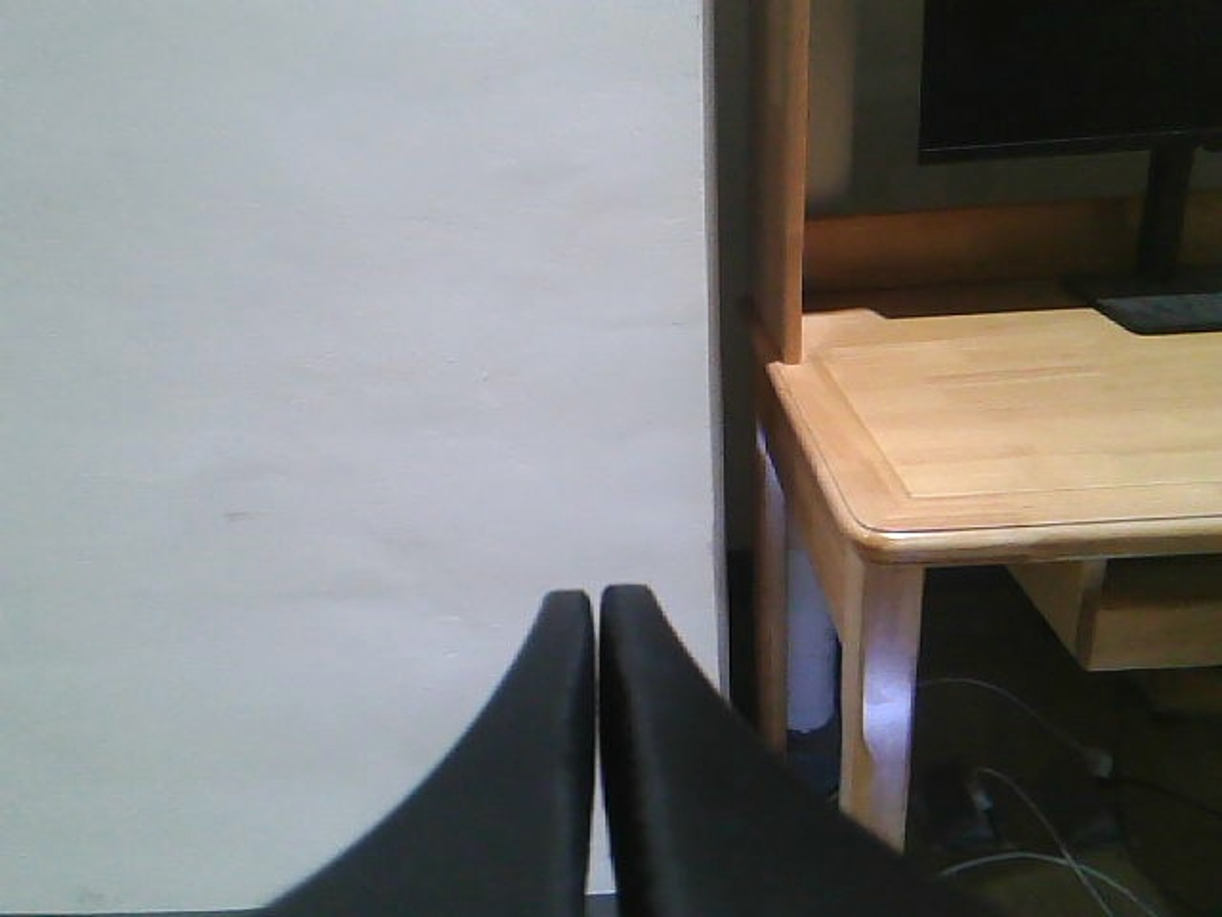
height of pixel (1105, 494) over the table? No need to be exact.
0 inches
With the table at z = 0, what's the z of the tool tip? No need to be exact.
9 inches
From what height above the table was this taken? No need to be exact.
12 inches
